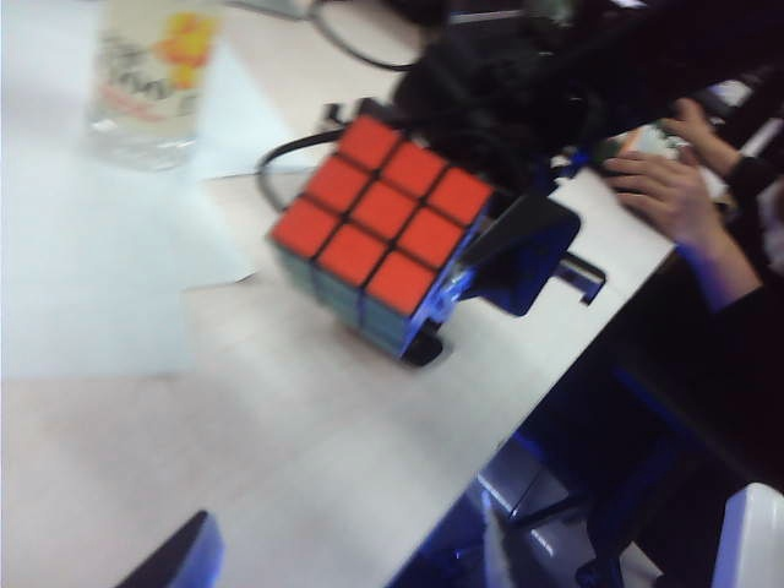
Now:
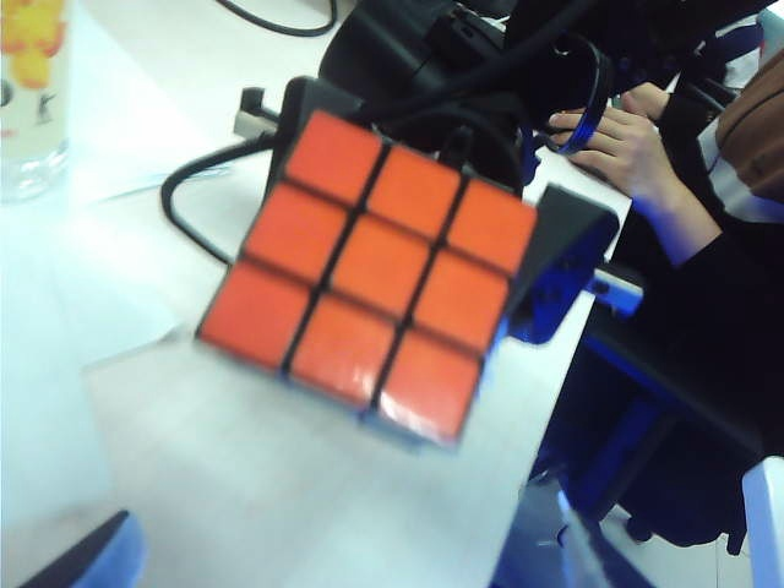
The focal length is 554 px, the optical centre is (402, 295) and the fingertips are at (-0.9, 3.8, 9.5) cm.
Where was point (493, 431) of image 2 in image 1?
[486, 398]
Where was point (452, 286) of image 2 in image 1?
[426, 227]
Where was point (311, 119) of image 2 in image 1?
[359, 119]
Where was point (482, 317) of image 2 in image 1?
[441, 249]
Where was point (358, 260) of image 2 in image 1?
[370, 204]
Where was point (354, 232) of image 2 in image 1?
[371, 188]
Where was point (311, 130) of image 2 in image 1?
[357, 125]
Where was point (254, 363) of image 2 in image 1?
[296, 255]
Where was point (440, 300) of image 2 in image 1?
[416, 235]
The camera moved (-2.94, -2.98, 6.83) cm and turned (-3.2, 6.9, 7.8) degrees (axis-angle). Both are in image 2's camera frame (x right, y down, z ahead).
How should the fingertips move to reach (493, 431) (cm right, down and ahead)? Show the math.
In image 1: (486, 398)
Lens distortion: small
Corrected for the turn = (486, 398) rotated by (3.2, -6.9, -7.8) degrees = (429, 358)
Shift in y = 358 - 431 = -73 px
Pixels from centre = 358 - 295 = 63 px
Depth = (focal length * move down - pixels from centre * move ahead) / shift = (554 * (-2.98) - 63 * 6.83) / (-73) = (-1650.92 - 430.29) / (-73) = -2081.21 / (-73) = 28.5 cm
Right of the camera = (x - centre x) * depth / focal length = (493 - 402) * 28.5 / 554 = 4.7 cm
Down from the camera = (y - centre y) * depth / focal length = (431 - 295) * 28.5 / 554 = 7.0 cm
Offset = (right, down, depth) - fingertips = (4.7, 7.0, 28.5) - (-0.9, 3.8, 9.5) = (5.6, 3.2, 19.0) cm
Between the fingers? no
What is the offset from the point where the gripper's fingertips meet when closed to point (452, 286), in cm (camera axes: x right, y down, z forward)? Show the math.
In image 1: (426, 227)
Lens distortion: small
Corrected for the turn = (426, 227) rotated by (3.2, -6.9, -7.8) degrees = (348, 197)
Shift in x = 348 - 452 = -104 px
Pixels from centre = 348 - 402 = -54 px
Depth = (focal length * move right - pixels from centre * move ahead) / shift = (554 * (-2.94) - (-54) * 6.83) / (-104) = (-1628.76 - (-368.82)) / (-104) = -1259.94 / (-104) = 12.1 cm
Right of the camera = (x - centre x) * depth / focal length = (452 - 402) * 12.1 / 554 = 1.1 cm
Down from the camera = (y - centre y) * depth / focal length = (286 - 295) * 12.1 / 554 = -0.2 cm
Offset = (right, down, depth) - fingertips = (1.1, -0.2, 12.1) - (-0.9, 3.8, 9.5) = (2.0, -4.0, 2.6) cm
Between the fingers? no
